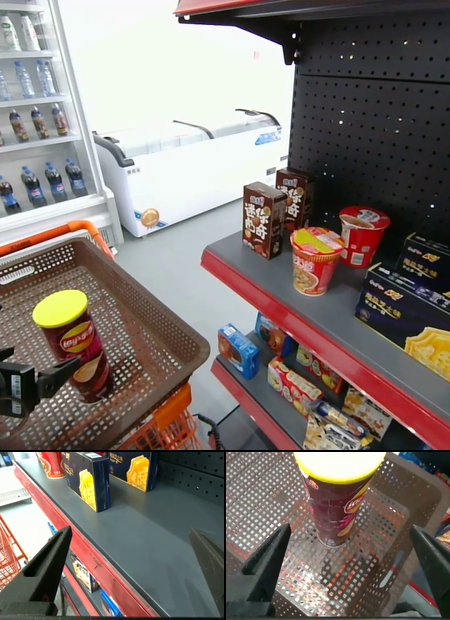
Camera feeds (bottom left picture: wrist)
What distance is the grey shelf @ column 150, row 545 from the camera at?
26.9cm
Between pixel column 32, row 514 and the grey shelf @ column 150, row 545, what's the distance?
177.9cm
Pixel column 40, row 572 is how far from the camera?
8.0cm
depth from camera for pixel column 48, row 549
9.5cm
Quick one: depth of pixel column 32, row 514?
174.7cm
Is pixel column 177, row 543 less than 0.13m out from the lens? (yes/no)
no
